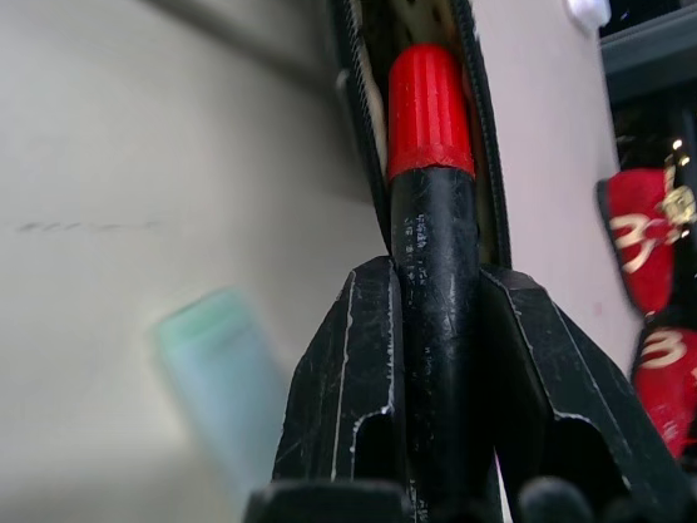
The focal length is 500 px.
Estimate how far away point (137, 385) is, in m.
0.12
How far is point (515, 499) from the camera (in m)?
0.07
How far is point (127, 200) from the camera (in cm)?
12.4
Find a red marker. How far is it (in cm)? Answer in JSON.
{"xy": [430, 109], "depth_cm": 10.5}
